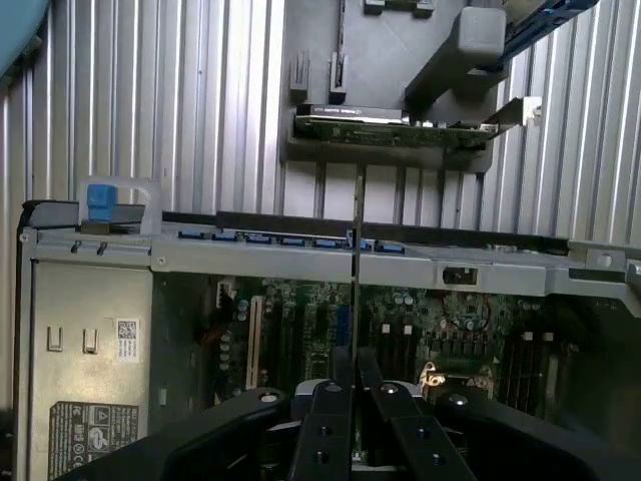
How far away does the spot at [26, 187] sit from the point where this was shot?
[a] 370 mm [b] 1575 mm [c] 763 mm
a
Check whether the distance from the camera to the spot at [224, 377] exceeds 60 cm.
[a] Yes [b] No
b
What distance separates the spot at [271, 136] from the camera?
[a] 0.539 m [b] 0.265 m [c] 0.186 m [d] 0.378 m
d
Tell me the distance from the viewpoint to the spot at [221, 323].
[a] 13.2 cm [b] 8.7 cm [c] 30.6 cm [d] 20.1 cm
c
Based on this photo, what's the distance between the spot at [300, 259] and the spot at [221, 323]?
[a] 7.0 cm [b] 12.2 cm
b
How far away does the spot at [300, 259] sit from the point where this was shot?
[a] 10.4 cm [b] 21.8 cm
b
